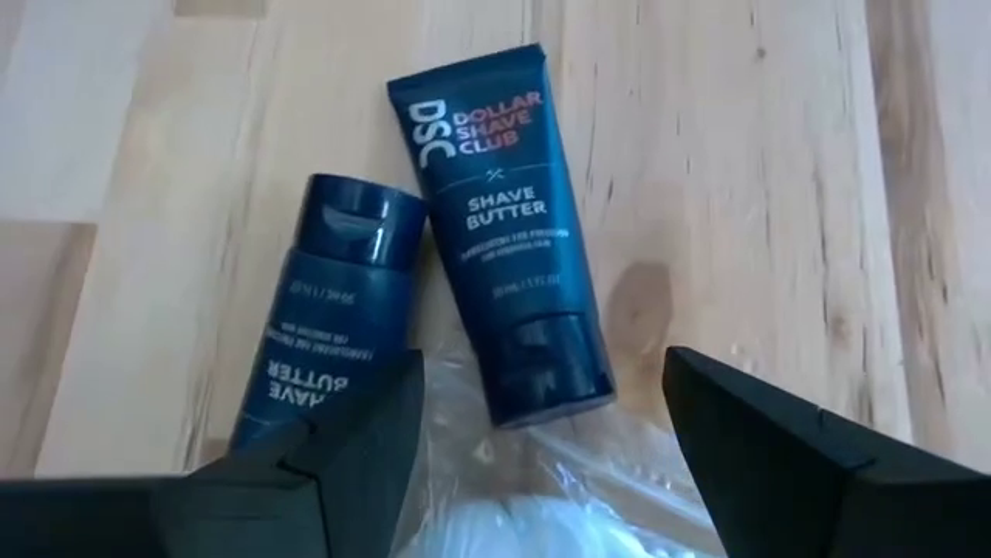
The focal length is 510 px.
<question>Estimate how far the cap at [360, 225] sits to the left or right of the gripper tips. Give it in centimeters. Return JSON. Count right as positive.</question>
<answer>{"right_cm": -4}</answer>
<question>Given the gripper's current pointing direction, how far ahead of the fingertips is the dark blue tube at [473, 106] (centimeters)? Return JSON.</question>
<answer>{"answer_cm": 5}</answer>
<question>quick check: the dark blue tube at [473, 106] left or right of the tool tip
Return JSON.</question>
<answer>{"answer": "left"}</answer>
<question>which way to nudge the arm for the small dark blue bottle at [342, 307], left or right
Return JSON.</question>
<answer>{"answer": "left"}</answer>
